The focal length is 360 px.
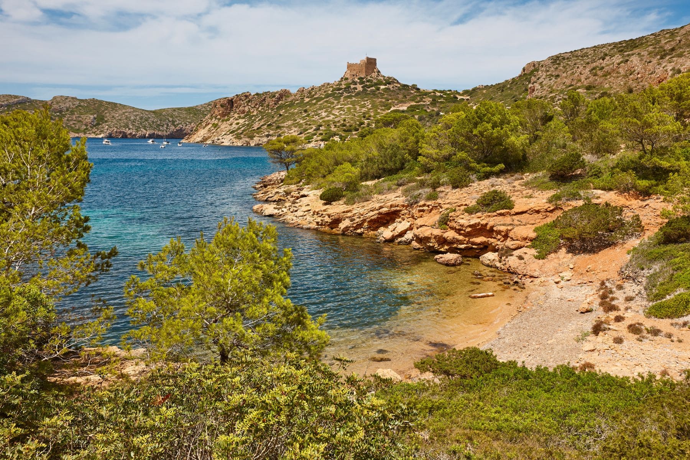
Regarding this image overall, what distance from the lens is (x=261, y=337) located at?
10711mm

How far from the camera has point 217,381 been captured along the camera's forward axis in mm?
6762

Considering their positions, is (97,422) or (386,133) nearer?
(97,422)

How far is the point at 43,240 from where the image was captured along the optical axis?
10.7 m

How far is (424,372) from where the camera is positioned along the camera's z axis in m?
14.0

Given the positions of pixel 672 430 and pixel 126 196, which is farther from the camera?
pixel 126 196

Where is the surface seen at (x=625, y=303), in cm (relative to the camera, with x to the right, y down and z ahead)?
(1302, 339, 1661)

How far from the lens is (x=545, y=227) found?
2562cm

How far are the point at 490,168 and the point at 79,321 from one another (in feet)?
109

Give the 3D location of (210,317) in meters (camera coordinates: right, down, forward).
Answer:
(-4.11, 2.69, 10.94)

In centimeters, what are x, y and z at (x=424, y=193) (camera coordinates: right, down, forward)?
(774, -355, 3469)

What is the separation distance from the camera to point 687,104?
26.0m

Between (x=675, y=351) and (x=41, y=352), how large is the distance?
1966 cm

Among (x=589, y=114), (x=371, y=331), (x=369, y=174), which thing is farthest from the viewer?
(x=369, y=174)

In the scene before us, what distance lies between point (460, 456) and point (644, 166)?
90.4 ft

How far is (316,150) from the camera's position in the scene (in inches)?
2456

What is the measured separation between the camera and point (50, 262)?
10.6 metres

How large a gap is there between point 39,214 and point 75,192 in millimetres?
1264

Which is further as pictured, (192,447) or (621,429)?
(621,429)

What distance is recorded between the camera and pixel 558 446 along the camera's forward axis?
833 cm

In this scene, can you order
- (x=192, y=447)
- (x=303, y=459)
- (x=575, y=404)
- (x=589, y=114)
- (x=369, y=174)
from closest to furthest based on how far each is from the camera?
1. (x=303, y=459)
2. (x=192, y=447)
3. (x=575, y=404)
4. (x=589, y=114)
5. (x=369, y=174)

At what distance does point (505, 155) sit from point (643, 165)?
1136 cm

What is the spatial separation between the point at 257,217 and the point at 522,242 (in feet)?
97.3
